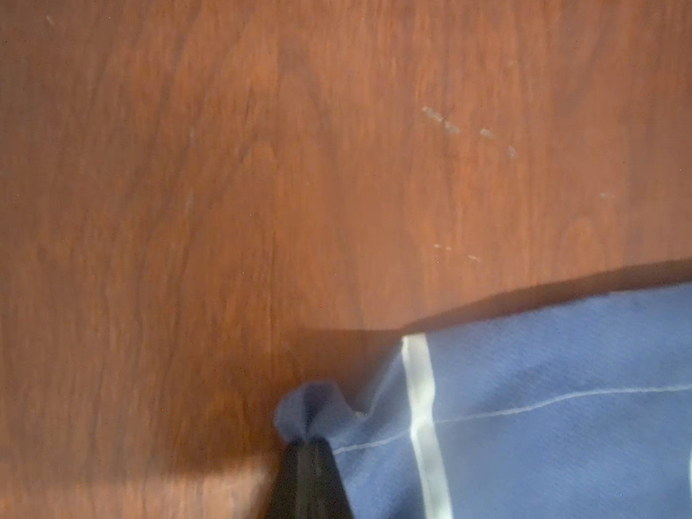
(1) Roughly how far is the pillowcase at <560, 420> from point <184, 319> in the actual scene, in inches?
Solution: roughly 4.9 in
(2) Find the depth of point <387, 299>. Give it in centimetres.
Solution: roughly 10.7 cm
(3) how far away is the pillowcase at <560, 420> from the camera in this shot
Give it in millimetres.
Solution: roughly 117 mm
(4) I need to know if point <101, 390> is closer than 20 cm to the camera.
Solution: yep
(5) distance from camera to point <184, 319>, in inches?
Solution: roughly 3.7 in
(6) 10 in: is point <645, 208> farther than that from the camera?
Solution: nope
